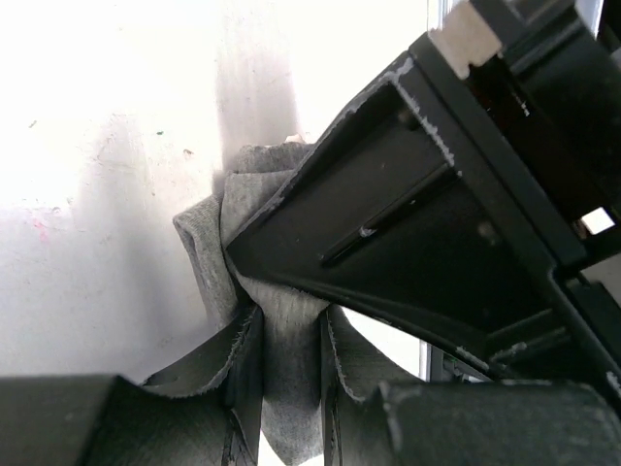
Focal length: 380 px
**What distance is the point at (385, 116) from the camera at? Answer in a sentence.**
In this image, the depth of the point at (385, 116) is roughly 0.081 m.

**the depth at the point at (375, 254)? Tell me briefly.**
The depth of the point at (375, 254) is 0.092 m.

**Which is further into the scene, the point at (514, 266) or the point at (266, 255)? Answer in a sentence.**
In terms of distance to the camera, between the point at (514, 266) and the point at (266, 255) the larger belongs to the point at (266, 255).

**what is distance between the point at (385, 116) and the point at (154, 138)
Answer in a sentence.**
In the real scene, the point at (385, 116) and the point at (154, 138) are separated by 0.067 m, point to point.

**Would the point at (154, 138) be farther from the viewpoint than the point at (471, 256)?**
yes

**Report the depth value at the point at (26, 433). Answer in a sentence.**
Looking through the camera, the point at (26, 433) is about 0.030 m away.

